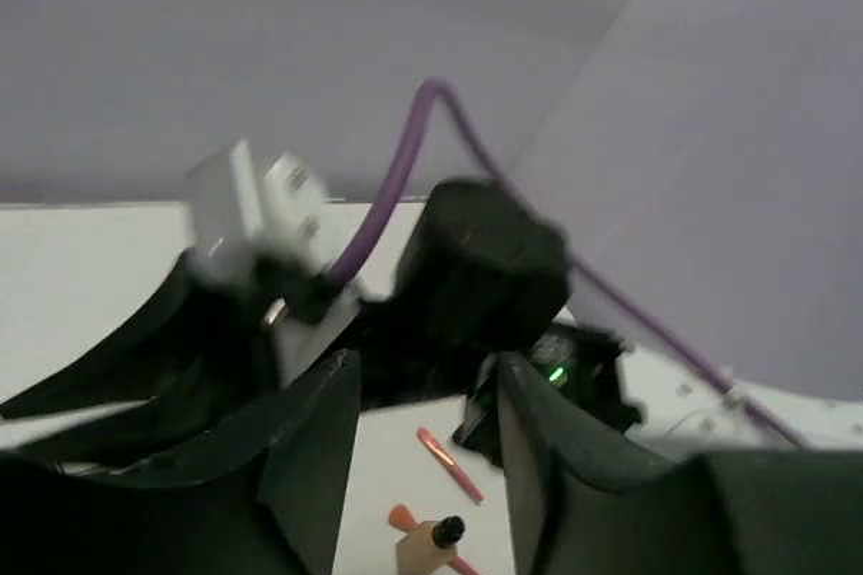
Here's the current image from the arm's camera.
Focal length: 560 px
Looking down the gripper's axis, the fingertips are behind the tan bottle by sixty-five millimetres.
